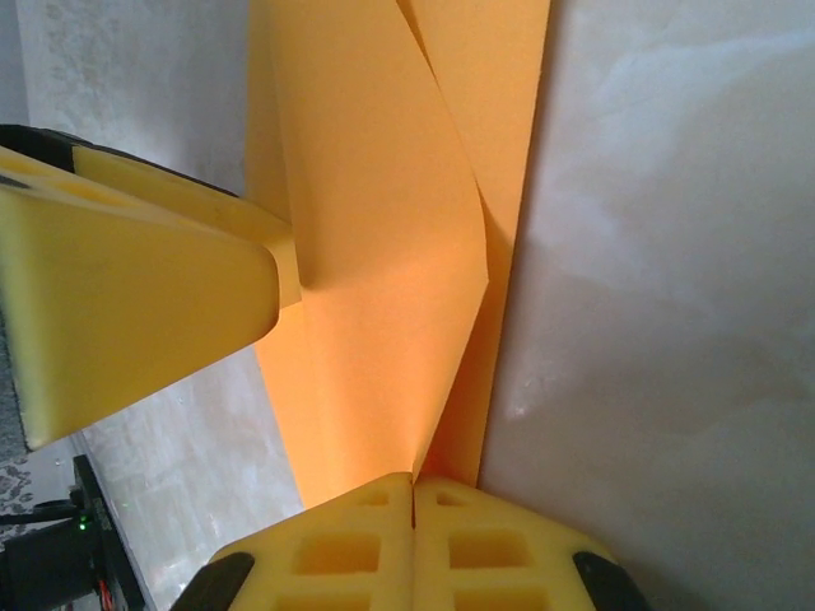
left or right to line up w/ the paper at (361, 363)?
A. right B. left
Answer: B
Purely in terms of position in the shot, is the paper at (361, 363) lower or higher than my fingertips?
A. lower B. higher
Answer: B
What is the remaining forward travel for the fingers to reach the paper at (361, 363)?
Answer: 0.021 m.
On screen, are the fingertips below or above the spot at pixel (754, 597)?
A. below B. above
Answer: B
